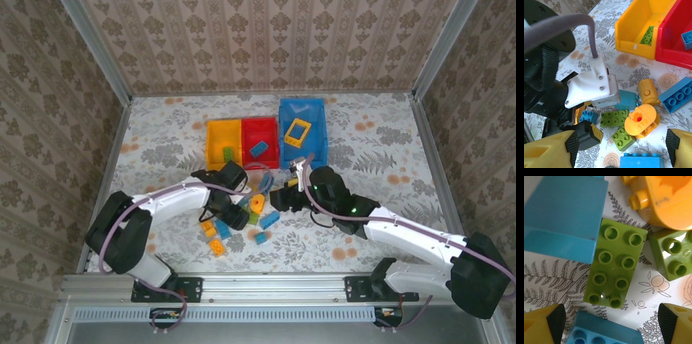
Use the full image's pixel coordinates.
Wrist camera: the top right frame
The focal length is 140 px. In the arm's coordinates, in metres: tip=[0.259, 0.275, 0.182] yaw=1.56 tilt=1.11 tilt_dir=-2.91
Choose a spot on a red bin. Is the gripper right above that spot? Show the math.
Red bin: at (689, 61)
Where the gripper would land: (667, 160)
Error right in the picture: about 0.076 m
Error up in the picture: about 0.146 m
Picture right, in the arm's axes = (cos(yaw), sin(yaw)) = (cos(1.56), sin(1.56)) = (0.011, 1.000)
Picture up, in the arm's axes = (-sin(yaw), cos(yaw)) = (-1.000, 0.011)
Move = error right * picture right + error up * picture up = 0.076 * (0.011, 1.000) + 0.146 * (-1.000, 0.011) = (-0.145, 0.078) m
New position = tip + move = (0.259, 0.275) + (-0.145, 0.078) = (0.114, 0.353) m
Distance to move = sqrt((-0.145)^2 + 0.078^2) = 0.165 m
Lined up (within 0.02 m)? 0.165 >= 0.02, so no
